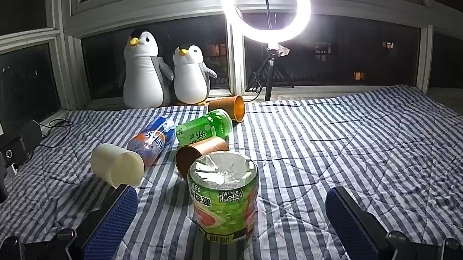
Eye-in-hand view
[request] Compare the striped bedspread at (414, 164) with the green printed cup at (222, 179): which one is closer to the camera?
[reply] the green printed cup
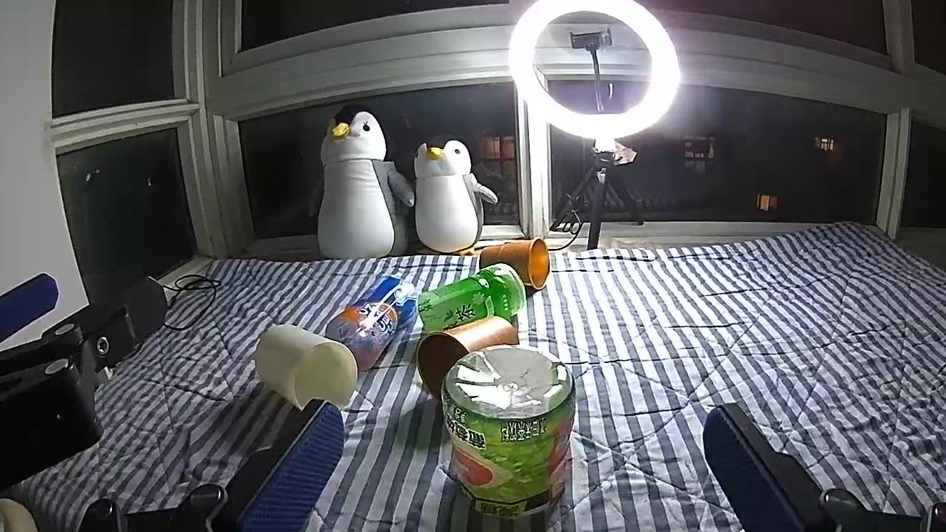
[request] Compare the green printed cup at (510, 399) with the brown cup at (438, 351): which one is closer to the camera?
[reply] the green printed cup
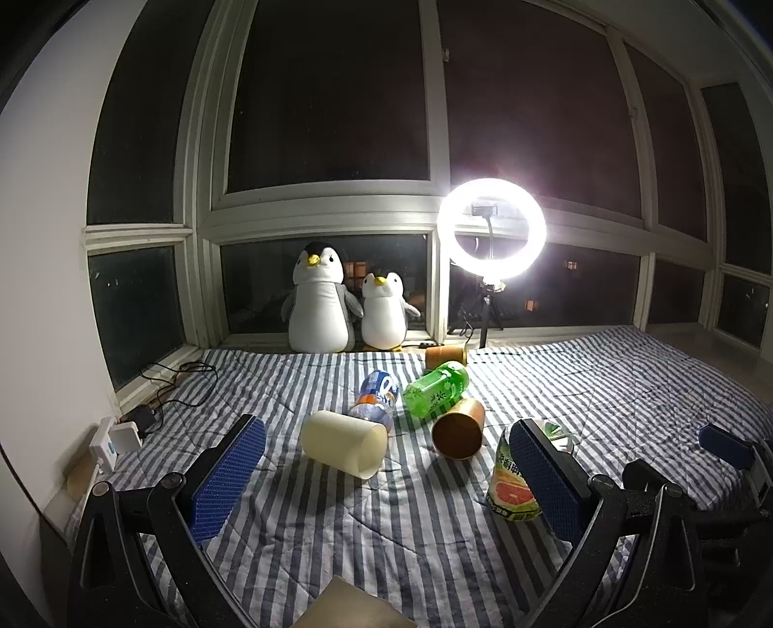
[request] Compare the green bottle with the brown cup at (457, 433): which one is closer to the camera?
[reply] the brown cup
